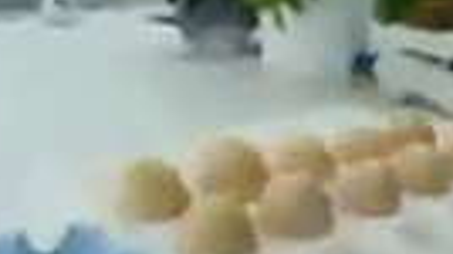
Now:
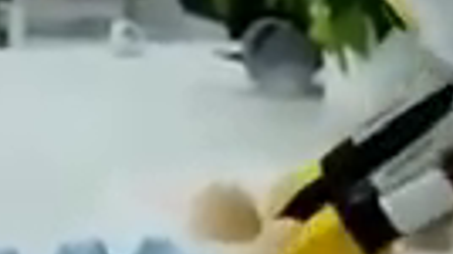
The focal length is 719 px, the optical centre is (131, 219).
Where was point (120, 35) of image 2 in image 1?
[51, 6]
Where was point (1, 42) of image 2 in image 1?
out of view
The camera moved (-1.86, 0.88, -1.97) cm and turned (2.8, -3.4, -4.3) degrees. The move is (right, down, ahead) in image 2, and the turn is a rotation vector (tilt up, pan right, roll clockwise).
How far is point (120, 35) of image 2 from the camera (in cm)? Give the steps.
Same point in image 1: (51, 6)
Lens distortion: too large to triangulate
Estimated depth ≈ 119.6 cm
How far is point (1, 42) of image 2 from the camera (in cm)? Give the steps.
Same point in image 1: out of view, so can't triangulate
Estimated depth ≈ 287.2 cm
